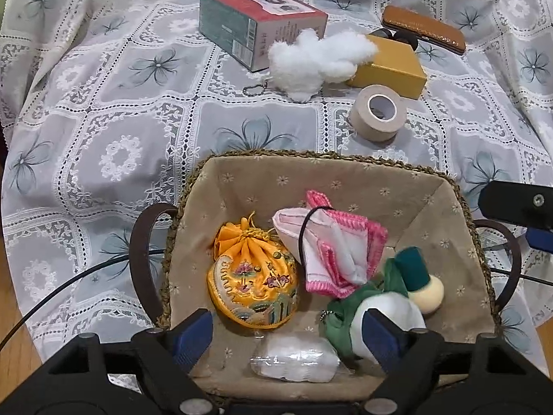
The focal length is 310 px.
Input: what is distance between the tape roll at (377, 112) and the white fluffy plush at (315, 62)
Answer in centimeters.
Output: 7.2cm
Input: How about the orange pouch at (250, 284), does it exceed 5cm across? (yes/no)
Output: yes
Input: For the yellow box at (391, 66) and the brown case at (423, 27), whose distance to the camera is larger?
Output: the brown case
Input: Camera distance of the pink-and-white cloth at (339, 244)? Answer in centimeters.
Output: 21.8cm
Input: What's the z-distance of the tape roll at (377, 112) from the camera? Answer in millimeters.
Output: 255mm
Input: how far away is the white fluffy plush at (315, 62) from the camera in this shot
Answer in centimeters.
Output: 25.1cm
